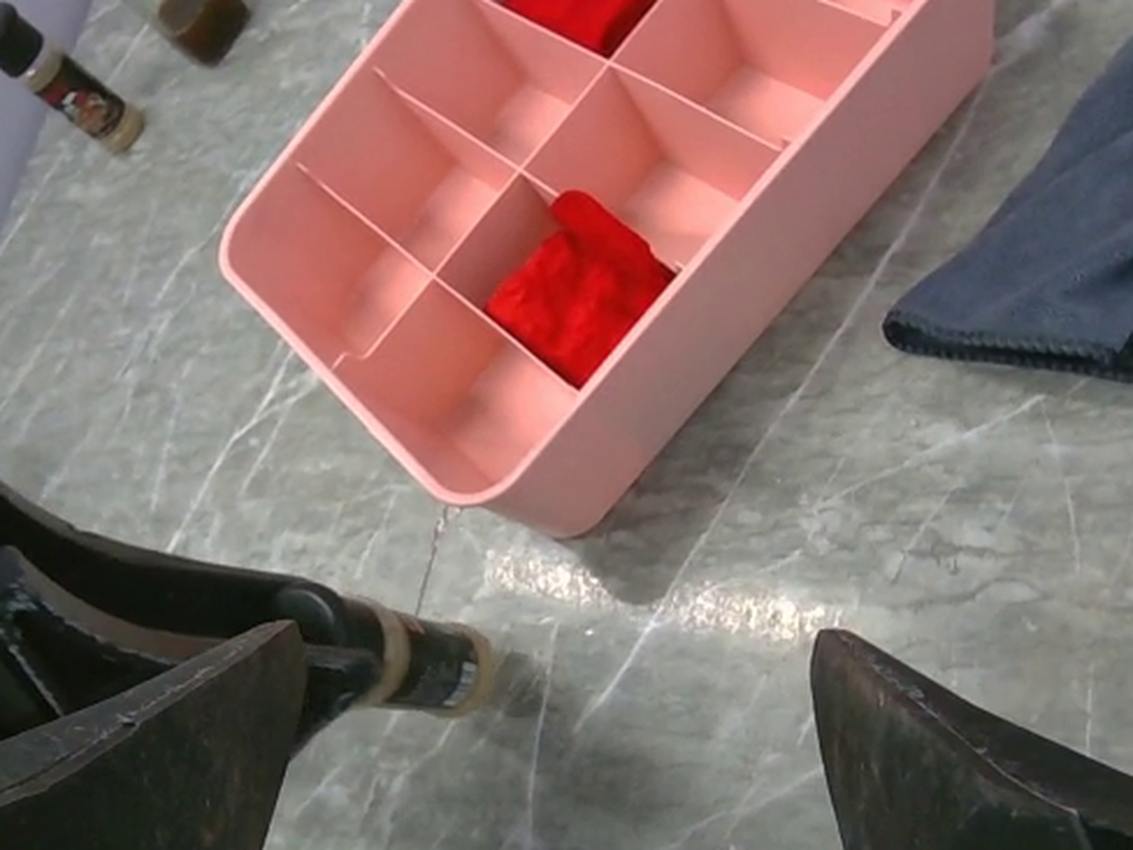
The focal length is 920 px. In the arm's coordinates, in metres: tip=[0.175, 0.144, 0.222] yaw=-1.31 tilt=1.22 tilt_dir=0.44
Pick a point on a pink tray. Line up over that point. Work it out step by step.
Pink tray: at (760, 110)
Going straight down, the gripper lands at: (838, 747)
Gap right in the picture ≈ -0.011 m
Gap up in the picture ≈ 0.292 m
Picture right, in the arm's axes = (cos(yaw), sin(yaw)) = (cos(-1.31), sin(-1.31)) = (0.258, -0.966)
Picture up, in the arm's axes = (-sin(yaw), cos(yaw)) = (0.966, 0.258)
Move = gap right × picture right + gap up × picture up = -0.011 × (0.258, -0.966) + 0.292 × (0.966, 0.258) = (0.279, 0.086) m
Goal = tip + move = (0.175, 0.144) + (0.279, 0.086) = (0.454, 0.230) m
Distance to move = √(0.279² + 0.086²) = 0.292 m
Lined up before the move (within 0.02 m)? 0.292 ≥ 0.02, so no
